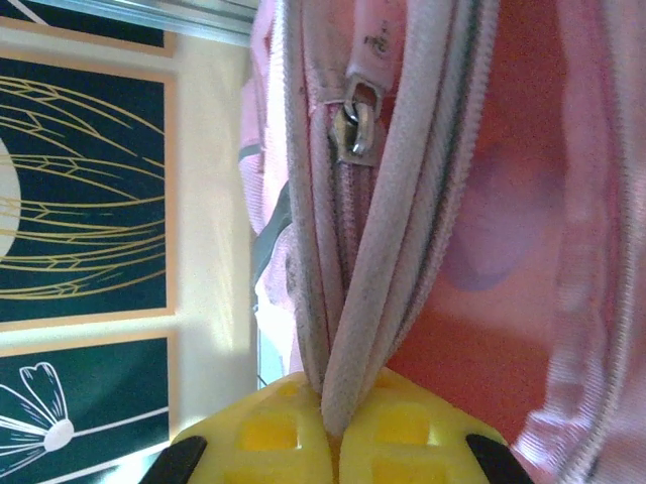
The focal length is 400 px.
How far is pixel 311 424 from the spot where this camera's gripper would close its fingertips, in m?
0.03

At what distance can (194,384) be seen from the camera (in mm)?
591

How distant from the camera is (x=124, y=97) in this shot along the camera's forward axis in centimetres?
51.0

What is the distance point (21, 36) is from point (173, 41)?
0.17 m

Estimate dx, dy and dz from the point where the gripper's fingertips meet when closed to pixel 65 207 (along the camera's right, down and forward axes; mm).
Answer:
(-323, -83, 399)

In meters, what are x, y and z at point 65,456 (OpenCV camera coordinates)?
(-0.339, 0.277, 0.520)

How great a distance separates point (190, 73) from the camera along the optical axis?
21.36 inches

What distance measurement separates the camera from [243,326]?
61.6cm

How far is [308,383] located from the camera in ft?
0.27

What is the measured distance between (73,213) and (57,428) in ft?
0.92

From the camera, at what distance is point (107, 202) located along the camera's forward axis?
51.4 centimetres

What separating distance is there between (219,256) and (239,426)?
53.8 cm

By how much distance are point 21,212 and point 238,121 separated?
296 mm

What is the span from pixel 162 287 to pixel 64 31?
337 mm

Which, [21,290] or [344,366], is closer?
[344,366]

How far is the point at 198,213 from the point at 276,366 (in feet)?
0.79

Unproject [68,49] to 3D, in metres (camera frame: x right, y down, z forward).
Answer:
(-0.308, -0.238, 0.478)

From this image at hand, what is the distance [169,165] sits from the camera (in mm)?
543

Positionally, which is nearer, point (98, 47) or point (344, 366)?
point (344, 366)

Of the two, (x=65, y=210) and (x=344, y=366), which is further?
(x=65, y=210)

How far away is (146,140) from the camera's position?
1.732ft

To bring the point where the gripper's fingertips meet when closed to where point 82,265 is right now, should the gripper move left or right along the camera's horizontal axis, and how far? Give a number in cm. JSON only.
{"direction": "left", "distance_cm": 31.1}

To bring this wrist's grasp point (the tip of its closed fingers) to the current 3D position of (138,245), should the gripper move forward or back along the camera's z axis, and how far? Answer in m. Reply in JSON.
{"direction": "forward", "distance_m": 0.443}

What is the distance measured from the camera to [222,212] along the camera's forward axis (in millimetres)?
582

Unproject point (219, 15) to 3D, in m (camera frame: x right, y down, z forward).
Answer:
(-0.139, -0.311, 0.532)
